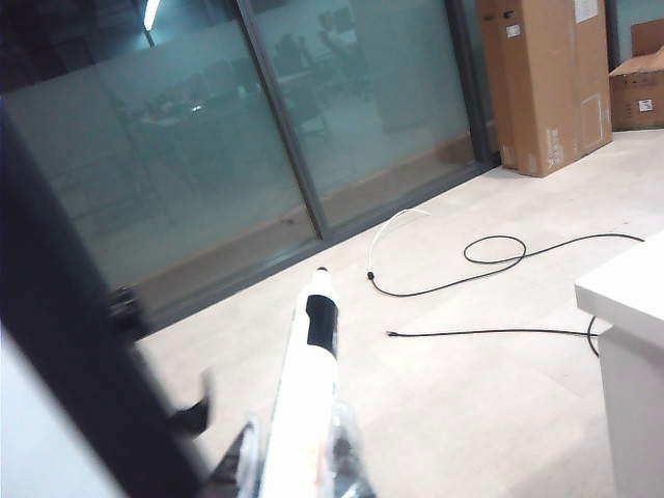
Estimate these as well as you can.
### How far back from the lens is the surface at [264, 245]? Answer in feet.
7.7 ft

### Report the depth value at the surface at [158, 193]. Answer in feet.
6.8 ft

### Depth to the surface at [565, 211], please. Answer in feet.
6.9 ft

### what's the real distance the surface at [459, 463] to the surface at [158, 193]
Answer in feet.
5.3 ft

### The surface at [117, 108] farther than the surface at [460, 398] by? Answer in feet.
2.1 ft

